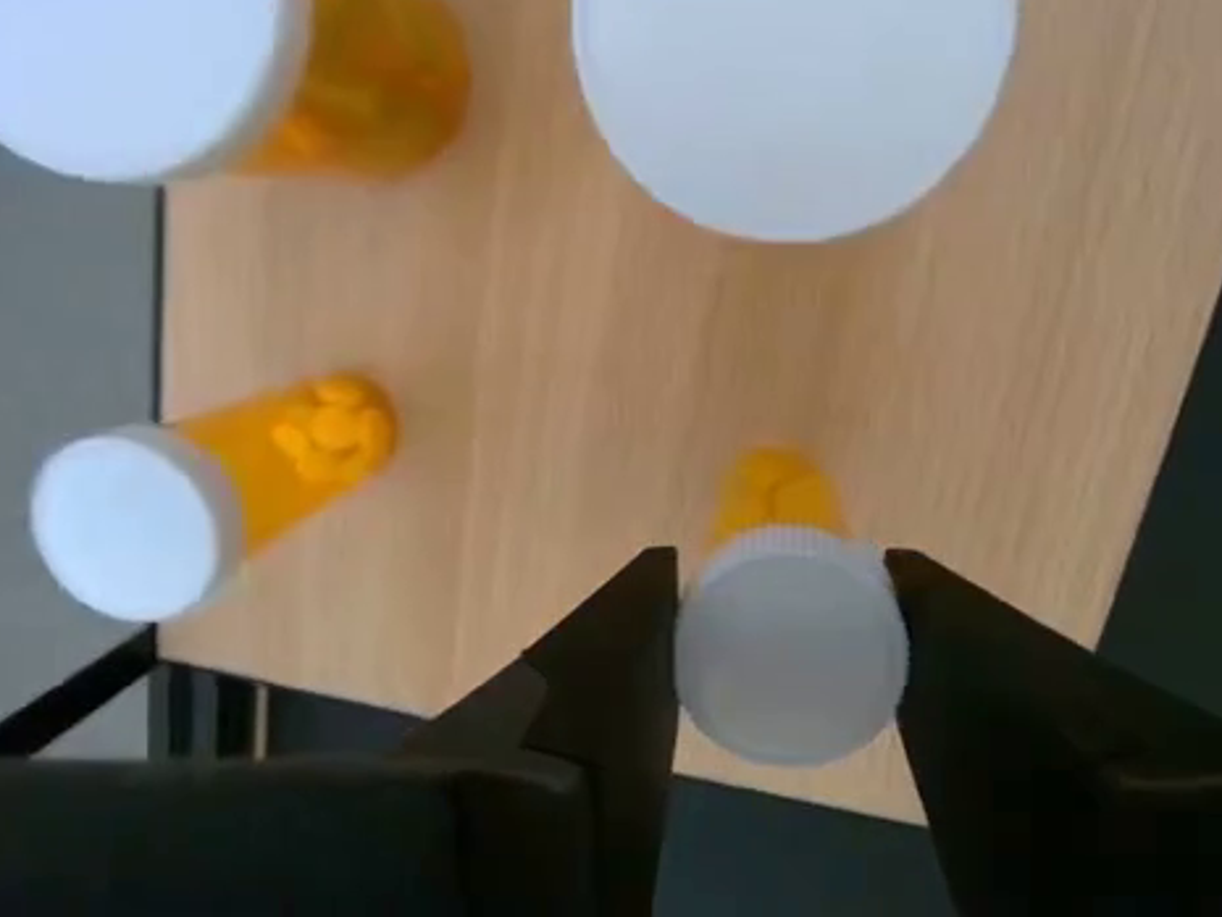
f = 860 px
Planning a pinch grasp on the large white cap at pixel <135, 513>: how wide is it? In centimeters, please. 2.9
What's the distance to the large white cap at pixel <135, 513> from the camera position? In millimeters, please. 118
